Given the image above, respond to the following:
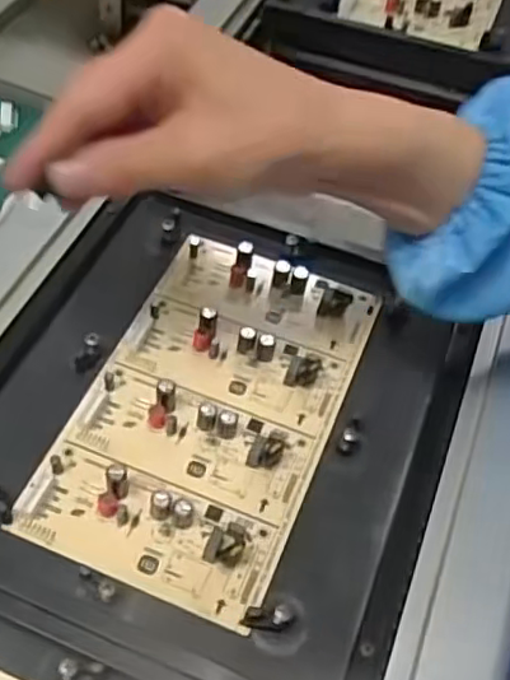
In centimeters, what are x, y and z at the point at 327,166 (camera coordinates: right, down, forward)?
(2.7, -6.7, 30.2)

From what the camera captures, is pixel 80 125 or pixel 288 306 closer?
pixel 80 125

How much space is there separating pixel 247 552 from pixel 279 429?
0.073m

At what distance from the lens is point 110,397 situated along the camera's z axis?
37.4 centimetres

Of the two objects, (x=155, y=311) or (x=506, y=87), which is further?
(x=155, y=311)

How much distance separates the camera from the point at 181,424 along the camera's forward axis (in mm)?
373

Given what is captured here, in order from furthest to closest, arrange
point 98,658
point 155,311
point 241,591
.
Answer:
point 155,311
point 241,591
point 98,658

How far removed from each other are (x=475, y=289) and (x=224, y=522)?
0.155 m

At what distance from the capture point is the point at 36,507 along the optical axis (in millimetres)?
328

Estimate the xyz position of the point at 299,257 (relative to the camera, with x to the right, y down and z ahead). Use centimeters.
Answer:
(2.6, -4.8, 46.0)

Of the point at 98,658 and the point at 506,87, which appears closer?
the point at 98,658

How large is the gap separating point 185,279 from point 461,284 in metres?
0.171

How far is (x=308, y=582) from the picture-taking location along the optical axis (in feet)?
1.054

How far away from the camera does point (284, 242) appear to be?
1.505ft

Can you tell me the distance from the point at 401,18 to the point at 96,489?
0.508 m

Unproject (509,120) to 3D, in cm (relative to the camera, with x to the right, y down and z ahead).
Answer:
(10.2, -8.6, 32.2)

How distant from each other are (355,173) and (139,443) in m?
0.162

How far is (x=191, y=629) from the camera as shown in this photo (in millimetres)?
299

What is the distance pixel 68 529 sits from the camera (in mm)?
324

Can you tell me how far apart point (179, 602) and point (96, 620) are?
0.039 meters

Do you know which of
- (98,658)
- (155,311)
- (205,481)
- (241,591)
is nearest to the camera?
(98,658)

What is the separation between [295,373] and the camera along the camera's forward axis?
39.9cm

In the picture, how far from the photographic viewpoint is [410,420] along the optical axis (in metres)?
0.390
